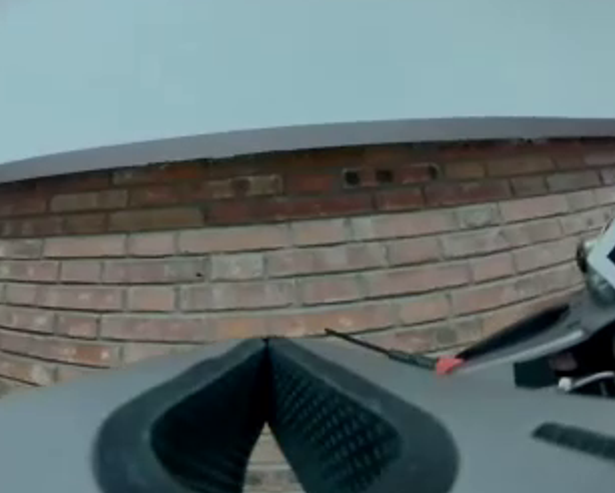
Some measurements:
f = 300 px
How far does the surface at (x=407, y=143) lie from the point of view of this shot?
Options: 11.4cm | 66.8cm | 20.5cm | 37.0cm
Answer:
66.8cm
What's the camera's distance to the surface at (x=427, y=317)?
Options: 101.5cm | 58.9cm | 301.5cm | 175.0cm
Answer:
58.9cm
Tell me how far into the scene the surface at (x=293, y=379) sits, measured from the camera.
Options: 10.0cm | 44.7cm | 16.4cm | 27.1cm
Answer:
10.0cm
